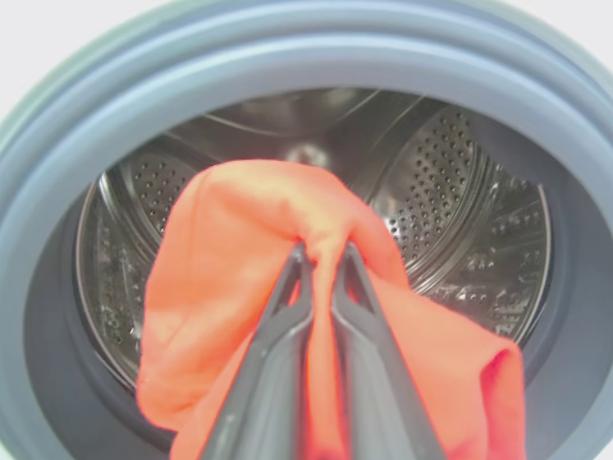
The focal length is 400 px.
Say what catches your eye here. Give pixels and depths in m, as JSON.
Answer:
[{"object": "perforated steel drum", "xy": [466, 190], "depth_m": 0.581}]

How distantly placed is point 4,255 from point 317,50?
14.4cm

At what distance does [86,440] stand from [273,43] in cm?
24.2

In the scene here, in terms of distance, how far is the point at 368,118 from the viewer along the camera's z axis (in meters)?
0.524

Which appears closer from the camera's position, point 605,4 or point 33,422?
point 605,4

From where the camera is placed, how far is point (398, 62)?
0.134m

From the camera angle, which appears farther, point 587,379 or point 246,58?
point 587,379

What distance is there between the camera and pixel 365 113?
20.46 inches

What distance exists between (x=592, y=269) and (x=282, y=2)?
0.666 feet

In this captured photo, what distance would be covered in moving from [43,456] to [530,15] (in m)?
0.300

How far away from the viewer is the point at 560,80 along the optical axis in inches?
5.35

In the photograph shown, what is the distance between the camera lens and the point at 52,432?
0.213 m

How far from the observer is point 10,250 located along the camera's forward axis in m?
0.164

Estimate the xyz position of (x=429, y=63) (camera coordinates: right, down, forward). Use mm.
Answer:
(41, -56, 134)

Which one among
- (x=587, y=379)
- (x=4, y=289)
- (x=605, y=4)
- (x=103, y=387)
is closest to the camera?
(x=605, y=4)

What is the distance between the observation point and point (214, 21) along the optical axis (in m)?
0.131

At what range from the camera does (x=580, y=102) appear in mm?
140

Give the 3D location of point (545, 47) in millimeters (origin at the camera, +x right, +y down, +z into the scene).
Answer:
(82, -63, 134)
